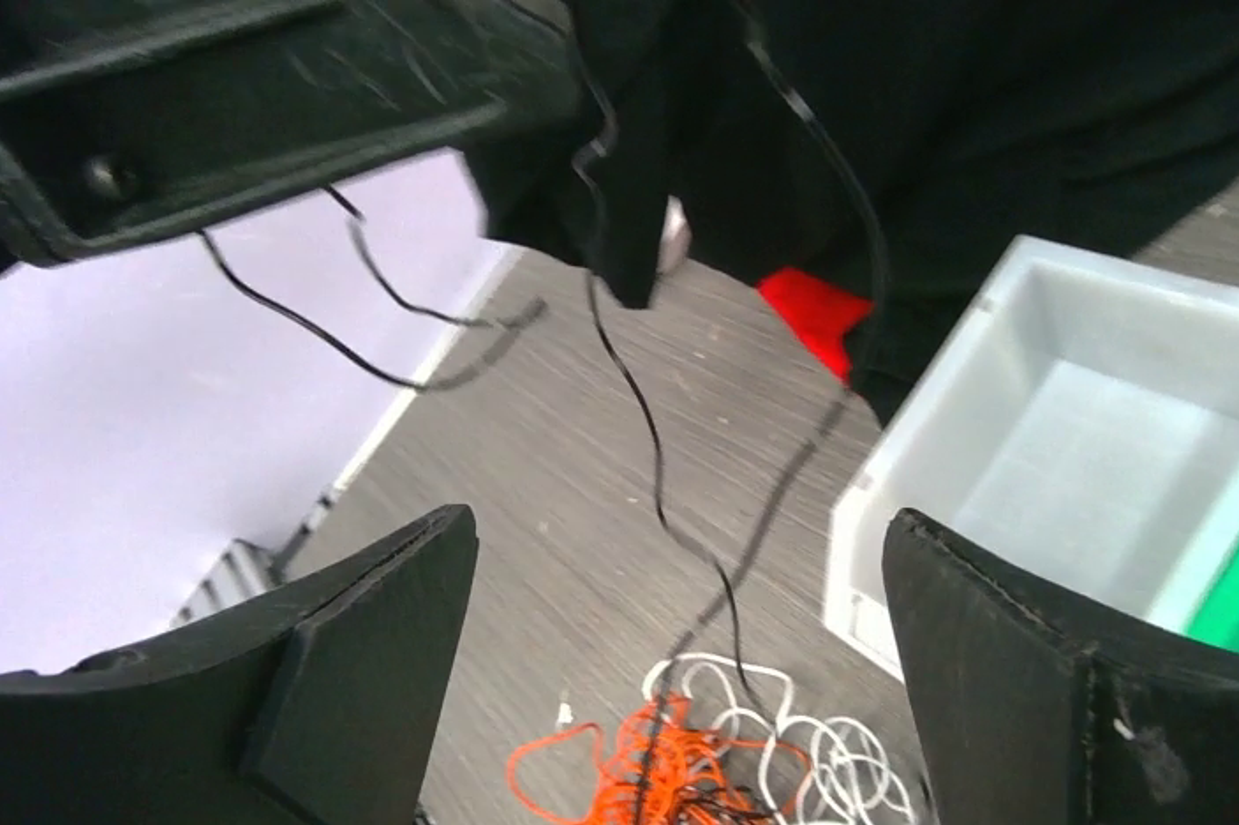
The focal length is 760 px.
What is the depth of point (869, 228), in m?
0.381
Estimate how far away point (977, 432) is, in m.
0.338
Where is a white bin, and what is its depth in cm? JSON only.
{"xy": [1105, 422], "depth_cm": 34.0}
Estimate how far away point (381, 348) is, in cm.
69.8
